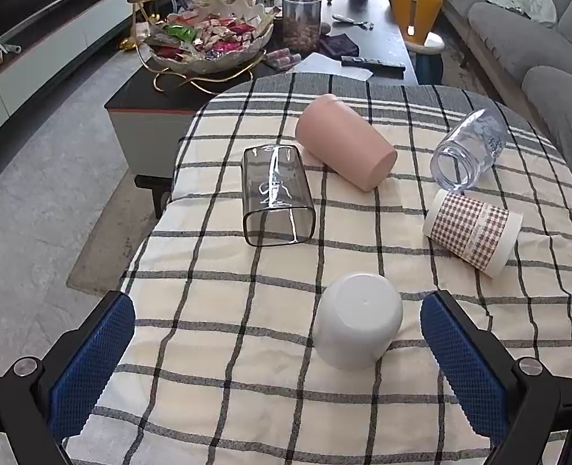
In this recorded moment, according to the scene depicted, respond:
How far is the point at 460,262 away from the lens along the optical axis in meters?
0.331

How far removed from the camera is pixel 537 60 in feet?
2.992

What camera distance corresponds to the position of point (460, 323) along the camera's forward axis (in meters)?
0.089

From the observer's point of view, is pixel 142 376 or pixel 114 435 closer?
pixel 114 435

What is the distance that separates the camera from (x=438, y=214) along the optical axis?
0.315m

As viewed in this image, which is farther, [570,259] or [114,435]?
[570,259]

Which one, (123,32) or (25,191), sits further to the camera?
(123,32)

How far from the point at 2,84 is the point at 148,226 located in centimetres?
93.9

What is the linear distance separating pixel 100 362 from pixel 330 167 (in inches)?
13.51

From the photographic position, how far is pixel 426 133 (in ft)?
1.487

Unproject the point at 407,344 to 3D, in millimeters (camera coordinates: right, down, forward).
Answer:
(106, 100, 282)

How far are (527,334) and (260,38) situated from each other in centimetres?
65.0

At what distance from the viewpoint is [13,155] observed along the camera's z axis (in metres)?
1.173

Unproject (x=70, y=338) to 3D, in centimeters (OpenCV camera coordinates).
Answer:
(-5.6, 3.0, 7.7)

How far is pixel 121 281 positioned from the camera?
0.319m

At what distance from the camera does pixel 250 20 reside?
0.700 m

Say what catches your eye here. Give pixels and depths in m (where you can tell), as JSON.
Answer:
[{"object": "white cup", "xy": [358, 318], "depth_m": 0.233}, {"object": "table", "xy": [225, 444], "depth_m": 0.231}, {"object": "pink cup", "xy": [345, 147], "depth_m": 0.360}, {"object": "smoky square glass", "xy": [277, 197]}, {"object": "checked paper cup", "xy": [474, 230], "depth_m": 0.292}]

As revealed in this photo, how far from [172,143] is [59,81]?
46.91 inches
